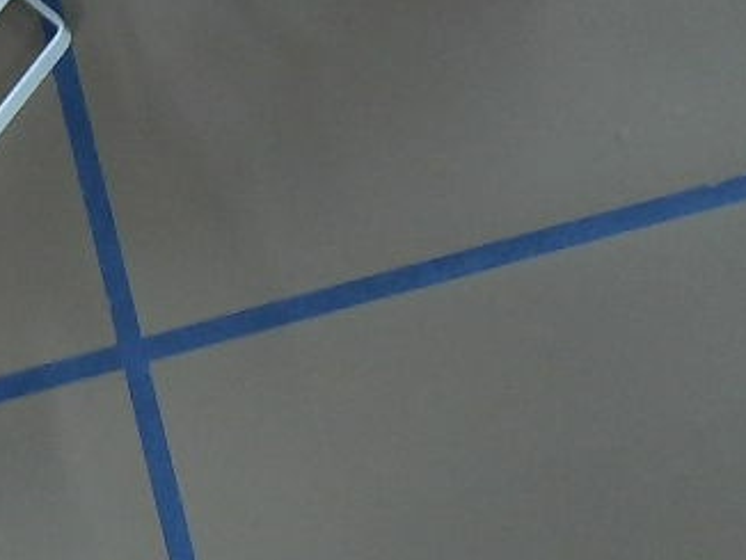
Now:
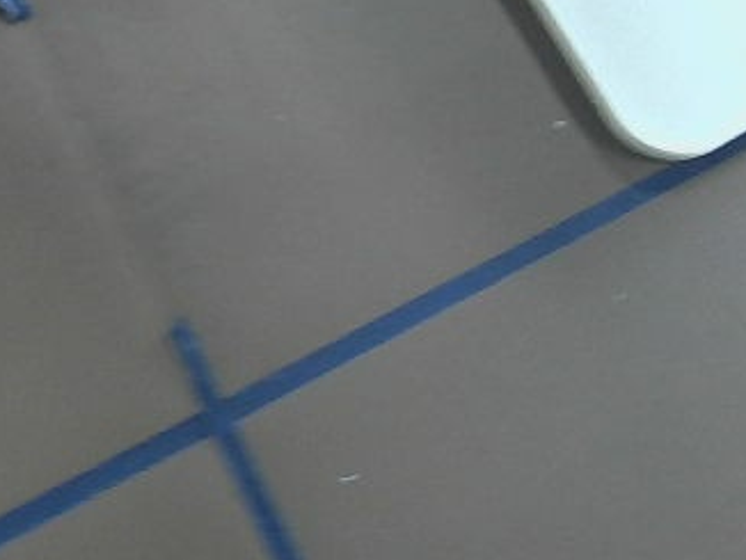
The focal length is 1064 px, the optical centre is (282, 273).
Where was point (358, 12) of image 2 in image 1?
out of view
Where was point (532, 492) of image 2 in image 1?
out of view
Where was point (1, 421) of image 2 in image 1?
out of view
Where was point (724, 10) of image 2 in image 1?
out of view
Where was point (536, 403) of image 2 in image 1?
out of view
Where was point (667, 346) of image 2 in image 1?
out of view
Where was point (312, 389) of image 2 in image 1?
out of view
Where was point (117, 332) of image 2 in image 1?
out of view
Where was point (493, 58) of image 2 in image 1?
out of view
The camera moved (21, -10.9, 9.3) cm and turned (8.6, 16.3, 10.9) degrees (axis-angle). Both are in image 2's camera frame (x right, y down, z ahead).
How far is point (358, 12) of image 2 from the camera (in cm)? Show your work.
Same point in image 1: out of view, so can't triangulate
Depth by eye ≈ 45.1 cm
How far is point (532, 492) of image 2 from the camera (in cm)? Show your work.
Same point in image 1: out of view, so can't triangulate
Depth by eye ≈ 41.0 cm
